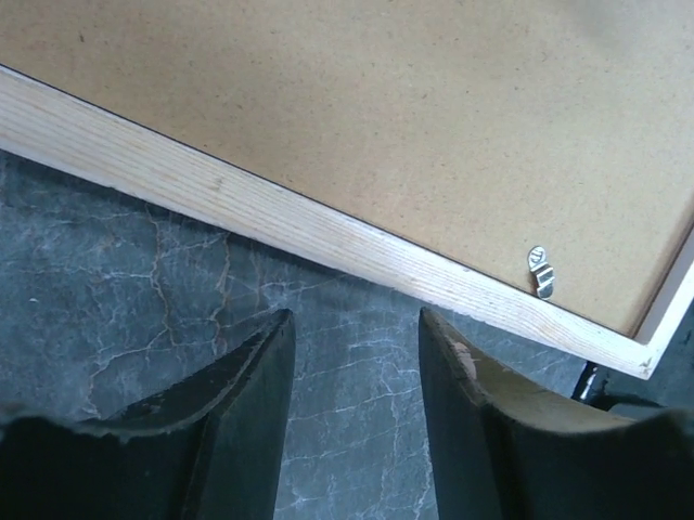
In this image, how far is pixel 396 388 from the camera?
0.185 m

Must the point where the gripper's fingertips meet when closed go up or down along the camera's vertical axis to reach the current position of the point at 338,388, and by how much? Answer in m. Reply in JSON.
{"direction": "down", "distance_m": 0.029}

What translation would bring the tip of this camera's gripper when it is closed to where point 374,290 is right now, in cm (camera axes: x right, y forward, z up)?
(0.7, 1.8, 0.8)

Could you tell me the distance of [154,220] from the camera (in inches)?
5.17

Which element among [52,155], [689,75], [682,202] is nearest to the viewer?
[52,155]

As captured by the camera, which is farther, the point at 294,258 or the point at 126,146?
the point at 294,258

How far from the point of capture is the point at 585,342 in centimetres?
19.2

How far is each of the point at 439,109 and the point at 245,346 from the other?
0.301 ft

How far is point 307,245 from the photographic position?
13.5 centimetres

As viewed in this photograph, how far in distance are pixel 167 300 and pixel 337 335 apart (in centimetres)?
5.9

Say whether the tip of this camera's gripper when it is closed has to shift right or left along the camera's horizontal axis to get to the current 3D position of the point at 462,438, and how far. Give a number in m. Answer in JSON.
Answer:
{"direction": "right", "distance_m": 0.017}

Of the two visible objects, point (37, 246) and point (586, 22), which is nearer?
point (37, 246)

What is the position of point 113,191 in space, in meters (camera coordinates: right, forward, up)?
(-0.062, 0.125, 0.018)

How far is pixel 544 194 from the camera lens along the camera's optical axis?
172 millimetres

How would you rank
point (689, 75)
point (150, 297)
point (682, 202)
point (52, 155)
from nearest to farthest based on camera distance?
point (52, 155) → point (150, 297) → point (689, 75) → point (682, 202)

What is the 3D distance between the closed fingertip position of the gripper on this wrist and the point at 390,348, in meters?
0.035

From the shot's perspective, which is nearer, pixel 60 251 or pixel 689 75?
pixel 60 251

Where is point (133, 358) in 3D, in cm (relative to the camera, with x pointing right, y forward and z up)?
(-6.3, 14.1, -2.9)

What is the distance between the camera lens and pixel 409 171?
0.147m

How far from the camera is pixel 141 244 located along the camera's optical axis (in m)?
0.132

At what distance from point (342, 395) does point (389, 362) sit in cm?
2.2

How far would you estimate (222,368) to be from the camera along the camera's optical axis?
0.314 feet

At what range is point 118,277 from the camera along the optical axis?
0.433 ft

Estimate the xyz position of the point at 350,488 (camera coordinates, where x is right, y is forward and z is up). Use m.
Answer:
(0.002, 0.192, -0.094)

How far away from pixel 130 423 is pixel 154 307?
77mm

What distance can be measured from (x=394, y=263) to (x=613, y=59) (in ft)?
0.365

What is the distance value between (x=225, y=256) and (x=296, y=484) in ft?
0.319
